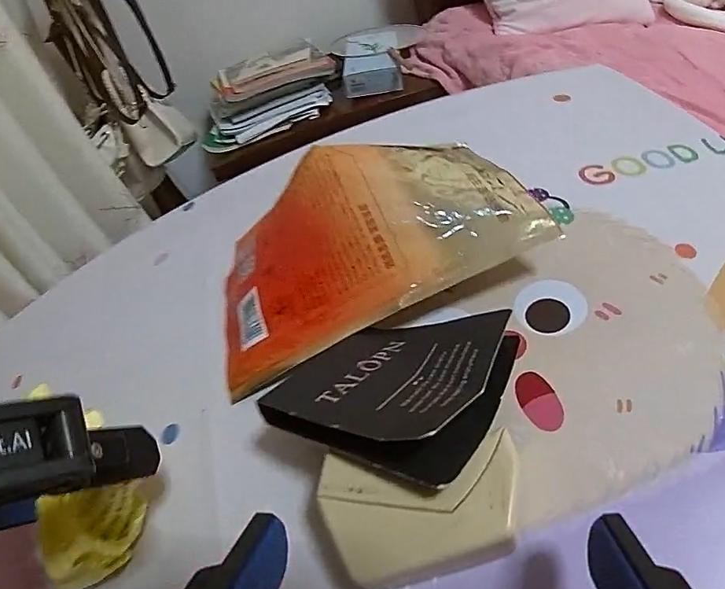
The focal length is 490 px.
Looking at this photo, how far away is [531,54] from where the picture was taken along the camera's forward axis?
0.68m

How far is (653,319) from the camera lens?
162 mm

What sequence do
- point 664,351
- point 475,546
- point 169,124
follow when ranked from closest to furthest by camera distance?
point 475,546, point 664,351, point 169,124

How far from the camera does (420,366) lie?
15.1cm

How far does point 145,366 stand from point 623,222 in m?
0.26

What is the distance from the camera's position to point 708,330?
15.1cm

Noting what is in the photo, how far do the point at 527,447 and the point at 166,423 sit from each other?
0.16 metres

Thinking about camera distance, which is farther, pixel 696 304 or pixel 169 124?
pixel 169 124

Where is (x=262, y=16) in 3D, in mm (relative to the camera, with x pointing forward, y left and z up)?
(996, 258, 668)

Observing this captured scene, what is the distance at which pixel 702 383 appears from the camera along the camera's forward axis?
13.8 cm

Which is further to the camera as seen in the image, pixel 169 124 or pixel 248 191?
pixel 169 124

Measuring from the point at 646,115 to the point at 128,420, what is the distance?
0.36 m

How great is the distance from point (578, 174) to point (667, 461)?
0.17 metres

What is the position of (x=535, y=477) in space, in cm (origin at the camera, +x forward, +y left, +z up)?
(13.8, -5.5, -5.8)

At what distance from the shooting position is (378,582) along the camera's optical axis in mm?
118

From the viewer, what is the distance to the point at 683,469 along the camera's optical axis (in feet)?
0.40

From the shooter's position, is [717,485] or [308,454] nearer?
[717,485]

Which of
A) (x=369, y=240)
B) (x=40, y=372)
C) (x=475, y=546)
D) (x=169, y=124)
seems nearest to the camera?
(x=475, y=546)

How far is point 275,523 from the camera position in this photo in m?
0.10

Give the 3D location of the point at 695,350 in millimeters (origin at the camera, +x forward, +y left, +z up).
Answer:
(147, -123, -16)

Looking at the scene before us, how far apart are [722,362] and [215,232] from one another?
0.29m

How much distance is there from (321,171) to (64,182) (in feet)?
1.76

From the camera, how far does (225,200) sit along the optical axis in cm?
33.8
